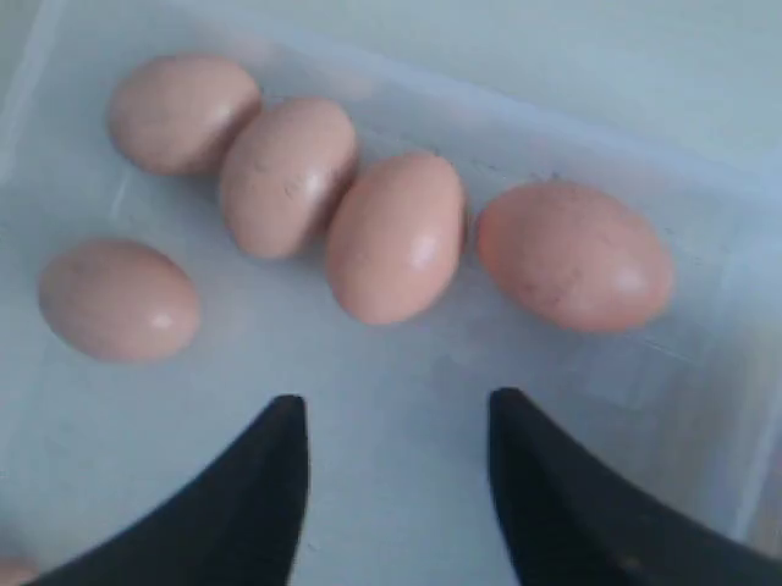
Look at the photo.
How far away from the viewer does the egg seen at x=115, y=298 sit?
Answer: roughly 20.5 centimeters
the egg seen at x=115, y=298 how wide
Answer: roughly 5.5 centimeters
